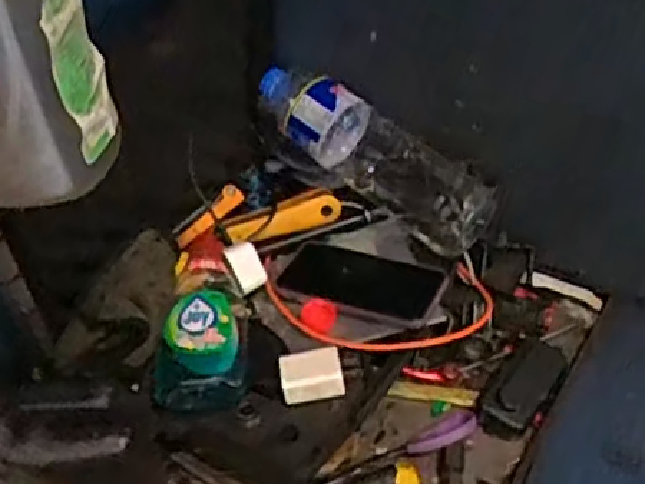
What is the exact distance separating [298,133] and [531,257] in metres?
0.27

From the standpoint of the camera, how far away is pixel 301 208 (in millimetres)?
823

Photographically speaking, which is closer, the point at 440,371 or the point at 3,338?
the point at 3,338

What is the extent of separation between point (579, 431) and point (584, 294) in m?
0.22

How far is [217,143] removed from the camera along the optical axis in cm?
84.1

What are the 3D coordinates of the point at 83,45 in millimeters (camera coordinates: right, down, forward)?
(-85, -70, 291)

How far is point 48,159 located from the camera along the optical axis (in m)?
0.29

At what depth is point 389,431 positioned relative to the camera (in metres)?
0.72

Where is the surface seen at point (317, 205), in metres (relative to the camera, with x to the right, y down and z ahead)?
(-0.005, -0.037, 0.822)

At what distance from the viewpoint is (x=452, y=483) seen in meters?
0.67

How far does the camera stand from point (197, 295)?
68.1cm

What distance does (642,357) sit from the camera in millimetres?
860

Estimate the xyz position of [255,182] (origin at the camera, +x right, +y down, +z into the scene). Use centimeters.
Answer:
(-7.2, -6.4, 87.6)

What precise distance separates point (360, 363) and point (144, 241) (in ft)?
0.71

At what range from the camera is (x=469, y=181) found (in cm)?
75.6

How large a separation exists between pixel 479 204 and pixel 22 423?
429mm

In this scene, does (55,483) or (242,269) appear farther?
(242,269)

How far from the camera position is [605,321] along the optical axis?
816mm

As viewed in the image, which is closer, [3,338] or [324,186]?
[3,338]

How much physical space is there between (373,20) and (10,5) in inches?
22.56

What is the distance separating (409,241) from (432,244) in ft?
0.07

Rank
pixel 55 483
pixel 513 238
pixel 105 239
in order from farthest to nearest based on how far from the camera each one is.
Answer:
pixel 513 238 → pixel 105 239 → pixel 55 483

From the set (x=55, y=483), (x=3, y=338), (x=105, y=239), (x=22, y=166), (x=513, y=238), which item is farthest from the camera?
(x=513, y=238)
